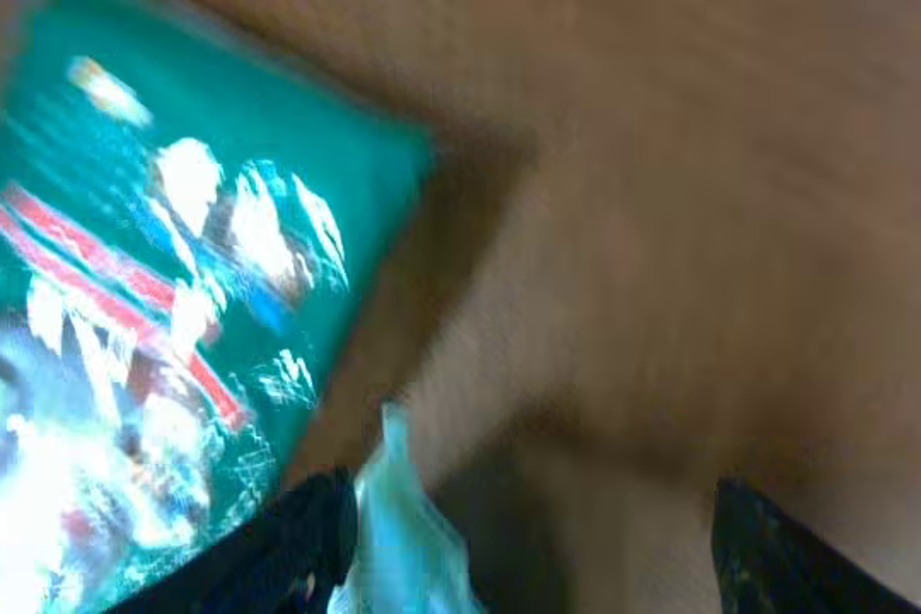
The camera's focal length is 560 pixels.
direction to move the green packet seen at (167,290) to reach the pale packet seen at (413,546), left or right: right
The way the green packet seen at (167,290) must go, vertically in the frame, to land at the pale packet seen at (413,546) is down.
